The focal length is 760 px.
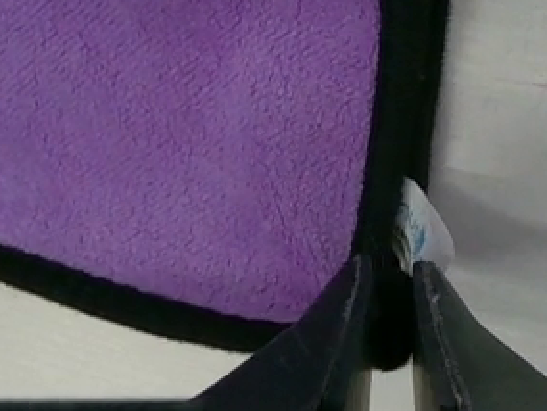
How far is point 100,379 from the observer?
259 millimetres

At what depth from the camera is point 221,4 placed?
0.17m

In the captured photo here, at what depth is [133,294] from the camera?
223 millimetres

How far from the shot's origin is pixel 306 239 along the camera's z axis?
18.5 cm

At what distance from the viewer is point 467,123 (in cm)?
16.6

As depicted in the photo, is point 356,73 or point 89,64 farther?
point 89,64

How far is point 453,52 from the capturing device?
0.16 metres

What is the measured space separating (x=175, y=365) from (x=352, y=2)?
132 mm

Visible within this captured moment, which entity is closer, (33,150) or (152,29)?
(152,29)

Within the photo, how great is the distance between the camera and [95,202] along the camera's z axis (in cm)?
21.6

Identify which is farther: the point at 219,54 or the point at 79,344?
the point at 79,344

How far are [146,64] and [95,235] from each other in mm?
57

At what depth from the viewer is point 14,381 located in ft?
0.92

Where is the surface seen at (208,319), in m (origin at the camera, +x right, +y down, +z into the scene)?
(-0.017, 0.031, 0.214)

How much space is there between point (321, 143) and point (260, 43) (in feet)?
0.09

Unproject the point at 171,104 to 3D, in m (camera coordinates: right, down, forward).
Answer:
(-0.024, -0.025, 0.190)

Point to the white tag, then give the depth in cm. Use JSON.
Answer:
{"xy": [427, 229], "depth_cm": 17.1}

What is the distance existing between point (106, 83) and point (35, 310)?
9.6cm
